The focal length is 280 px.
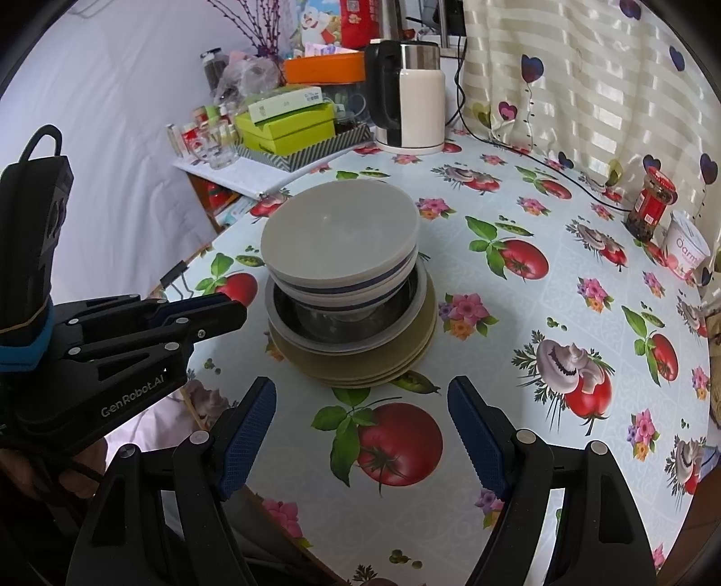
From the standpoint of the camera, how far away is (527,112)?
39.2 centimetres

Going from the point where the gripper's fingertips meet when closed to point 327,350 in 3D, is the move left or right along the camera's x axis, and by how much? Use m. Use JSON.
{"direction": "left", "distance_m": 0.022}

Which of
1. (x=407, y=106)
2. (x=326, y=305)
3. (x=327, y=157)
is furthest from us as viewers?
(x=327, y=157)

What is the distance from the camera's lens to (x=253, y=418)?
0.09m

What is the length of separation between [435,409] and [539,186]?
437 mm

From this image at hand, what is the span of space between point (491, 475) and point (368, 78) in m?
0.49

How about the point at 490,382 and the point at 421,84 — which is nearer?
the point at 490,382

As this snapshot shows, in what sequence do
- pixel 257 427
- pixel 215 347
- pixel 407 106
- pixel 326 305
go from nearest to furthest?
pixel 257 427 → pixel 326 305 → pixel 215 347 → pixel 407 106

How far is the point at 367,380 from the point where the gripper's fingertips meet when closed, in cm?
7.5

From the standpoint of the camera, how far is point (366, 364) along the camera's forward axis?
0.648ft

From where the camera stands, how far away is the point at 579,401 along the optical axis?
0.18 m

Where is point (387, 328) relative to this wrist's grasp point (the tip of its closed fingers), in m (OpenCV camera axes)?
(0.017, -0.022, 0.056)

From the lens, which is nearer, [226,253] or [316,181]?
[226,253]

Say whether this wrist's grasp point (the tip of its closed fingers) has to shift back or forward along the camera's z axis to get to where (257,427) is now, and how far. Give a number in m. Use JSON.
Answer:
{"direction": "back", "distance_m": 0.038}

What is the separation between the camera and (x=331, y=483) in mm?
178

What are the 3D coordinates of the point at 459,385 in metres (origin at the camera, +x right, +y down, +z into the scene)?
(0.039, 0.031, 0.101)

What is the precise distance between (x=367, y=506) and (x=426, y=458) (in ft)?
0.19

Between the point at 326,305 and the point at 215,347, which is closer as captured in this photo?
the point at 326,305

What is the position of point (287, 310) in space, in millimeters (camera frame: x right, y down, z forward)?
(-58, 3, 218)

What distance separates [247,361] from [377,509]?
0.18m

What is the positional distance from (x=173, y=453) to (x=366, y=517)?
0.16 m

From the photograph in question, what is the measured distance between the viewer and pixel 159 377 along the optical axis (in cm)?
8.8

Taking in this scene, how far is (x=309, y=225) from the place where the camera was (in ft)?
0.66

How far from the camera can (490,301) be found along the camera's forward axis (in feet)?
0.84

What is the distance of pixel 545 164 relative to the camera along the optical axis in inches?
17.45

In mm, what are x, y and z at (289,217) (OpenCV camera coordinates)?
(-53, -67, 197)

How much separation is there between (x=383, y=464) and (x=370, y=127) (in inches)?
25.31
